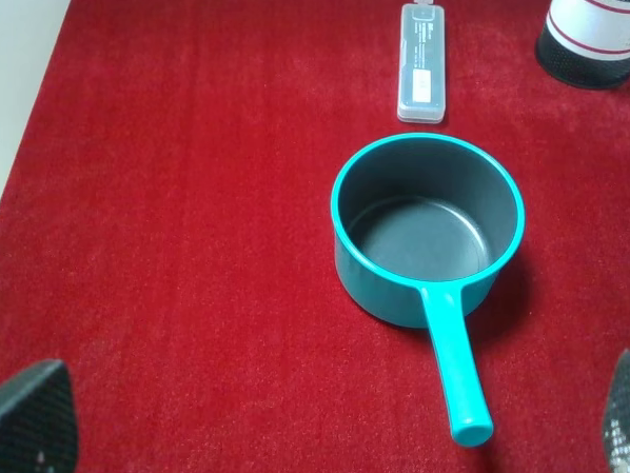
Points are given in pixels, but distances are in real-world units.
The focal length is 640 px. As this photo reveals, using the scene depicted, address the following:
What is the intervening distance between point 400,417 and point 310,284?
10.2 cm

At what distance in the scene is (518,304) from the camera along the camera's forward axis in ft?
1.33

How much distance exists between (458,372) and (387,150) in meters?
0.16

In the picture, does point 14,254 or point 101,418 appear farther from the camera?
point 14,254

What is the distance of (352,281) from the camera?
1.263 feet

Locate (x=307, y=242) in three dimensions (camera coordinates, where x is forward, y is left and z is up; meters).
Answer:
(0.433, 0.005, -0.004)

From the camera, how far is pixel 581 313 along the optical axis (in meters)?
0.40

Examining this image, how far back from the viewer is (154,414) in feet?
1.20

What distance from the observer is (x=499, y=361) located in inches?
15.13

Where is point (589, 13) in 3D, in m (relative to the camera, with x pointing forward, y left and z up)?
(0.466, -0.198, 0.161)

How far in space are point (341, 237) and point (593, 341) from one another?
0.17 m

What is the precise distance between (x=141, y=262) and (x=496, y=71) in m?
0.33

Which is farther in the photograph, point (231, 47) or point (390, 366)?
point (231, 47)

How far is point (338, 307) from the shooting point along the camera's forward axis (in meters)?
0.41

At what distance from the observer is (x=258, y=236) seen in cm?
43.6

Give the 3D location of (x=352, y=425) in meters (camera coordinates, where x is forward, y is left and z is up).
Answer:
(0.362, -0.021, -0.107)

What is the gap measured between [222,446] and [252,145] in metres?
0.23

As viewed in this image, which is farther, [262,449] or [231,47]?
[231,47]

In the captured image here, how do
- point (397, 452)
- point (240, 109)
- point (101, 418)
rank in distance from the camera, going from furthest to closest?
point (240, 109)
point (397, 452)
point (101, 418)

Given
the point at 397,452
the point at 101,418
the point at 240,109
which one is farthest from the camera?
the point at 240,109

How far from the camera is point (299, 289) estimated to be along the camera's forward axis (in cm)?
41.2

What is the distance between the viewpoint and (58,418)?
99 mm

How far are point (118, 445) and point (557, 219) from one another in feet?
1.30
